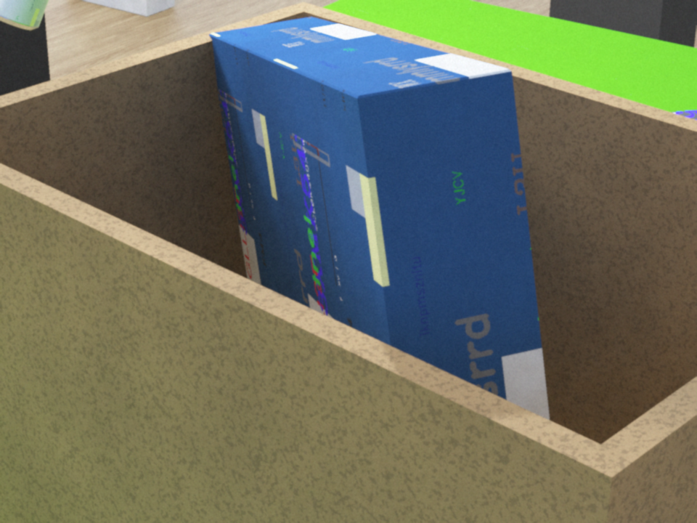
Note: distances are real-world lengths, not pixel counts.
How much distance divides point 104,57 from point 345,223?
330.1cm

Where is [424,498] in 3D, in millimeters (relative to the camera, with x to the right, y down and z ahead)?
(25, 78, 504)

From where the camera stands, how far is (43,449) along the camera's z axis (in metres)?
0.672

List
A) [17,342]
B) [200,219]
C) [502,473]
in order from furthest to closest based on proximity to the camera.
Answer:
[200,219] > [17,342] > [502,473]

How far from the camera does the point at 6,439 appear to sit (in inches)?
27.29

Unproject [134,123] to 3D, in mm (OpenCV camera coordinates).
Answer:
(-107, -69, 761)

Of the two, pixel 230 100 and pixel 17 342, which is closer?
pixel 17 342

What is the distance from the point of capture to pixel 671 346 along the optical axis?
72.9 centimetres

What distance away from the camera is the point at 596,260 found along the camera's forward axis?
74.3 cm

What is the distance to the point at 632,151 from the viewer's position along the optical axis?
707 millimetres

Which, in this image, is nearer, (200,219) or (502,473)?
(502,473)

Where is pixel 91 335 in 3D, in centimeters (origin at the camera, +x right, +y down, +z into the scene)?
(-10.4, 3.0, 61.3)

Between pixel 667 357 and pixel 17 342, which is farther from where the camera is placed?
pixel 667 357

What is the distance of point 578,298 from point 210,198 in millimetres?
205

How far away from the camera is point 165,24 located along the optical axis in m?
4.014

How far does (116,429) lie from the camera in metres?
0.624

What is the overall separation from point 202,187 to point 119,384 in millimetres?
220

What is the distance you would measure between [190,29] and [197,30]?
1.8 centimetres

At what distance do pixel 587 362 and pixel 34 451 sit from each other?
278 mm

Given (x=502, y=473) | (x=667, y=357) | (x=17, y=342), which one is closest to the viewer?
(x=502, y=473)

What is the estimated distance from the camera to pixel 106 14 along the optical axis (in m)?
4.085

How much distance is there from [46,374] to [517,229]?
22.4 cm

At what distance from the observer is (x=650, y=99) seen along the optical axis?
1.324 metres
